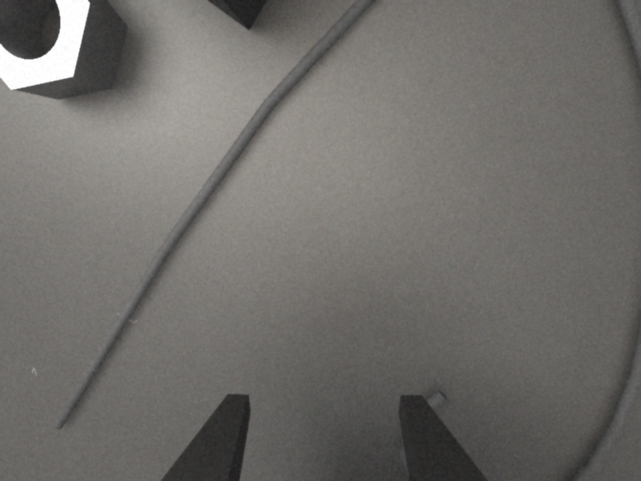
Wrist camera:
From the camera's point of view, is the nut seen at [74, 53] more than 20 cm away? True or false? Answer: False
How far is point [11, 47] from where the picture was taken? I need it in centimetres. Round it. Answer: 13 cm
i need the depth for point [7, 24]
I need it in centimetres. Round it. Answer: 13 cm
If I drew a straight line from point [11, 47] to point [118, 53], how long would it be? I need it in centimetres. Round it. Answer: 3 cm
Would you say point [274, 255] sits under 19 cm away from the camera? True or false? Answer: True
